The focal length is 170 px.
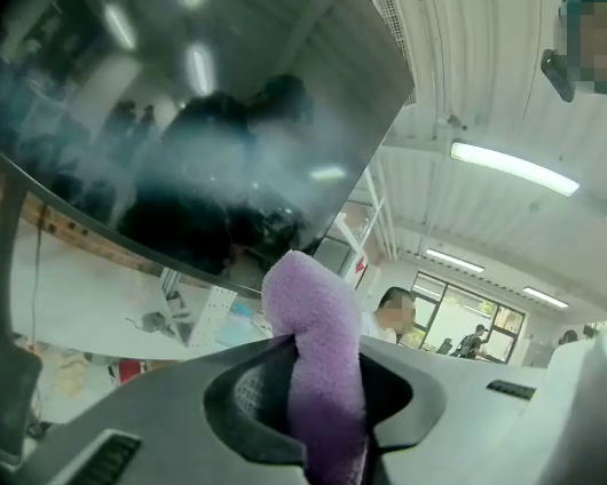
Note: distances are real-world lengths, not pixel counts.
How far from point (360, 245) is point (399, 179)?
1.588 metres

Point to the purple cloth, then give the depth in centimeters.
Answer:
[316, 333], 7.6 centimeters

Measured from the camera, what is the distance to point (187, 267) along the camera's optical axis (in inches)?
7.97

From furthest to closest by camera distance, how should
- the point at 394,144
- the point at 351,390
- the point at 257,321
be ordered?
the point at 394,144, the point at 257,321, the point at 351,390

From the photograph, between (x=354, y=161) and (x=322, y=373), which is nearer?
(x=322, y=373)

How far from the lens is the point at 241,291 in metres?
0.262

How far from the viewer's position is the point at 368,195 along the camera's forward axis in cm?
134.5

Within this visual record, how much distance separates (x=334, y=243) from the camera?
166.9 cm

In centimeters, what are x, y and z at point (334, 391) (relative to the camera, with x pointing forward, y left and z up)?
(6.5, -1.4, -7.1)

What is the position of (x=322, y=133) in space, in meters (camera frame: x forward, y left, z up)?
(0.256, -0.028, 0.179)

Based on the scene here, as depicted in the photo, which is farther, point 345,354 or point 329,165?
point 329,165

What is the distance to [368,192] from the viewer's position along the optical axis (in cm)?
131.9

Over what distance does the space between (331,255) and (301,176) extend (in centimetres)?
142.3

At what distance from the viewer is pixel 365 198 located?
141.8 centimetres

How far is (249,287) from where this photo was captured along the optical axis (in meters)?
0.269

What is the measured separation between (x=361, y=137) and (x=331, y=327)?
0.361 m

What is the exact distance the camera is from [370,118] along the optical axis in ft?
1.001

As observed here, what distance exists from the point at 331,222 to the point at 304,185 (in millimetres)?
102
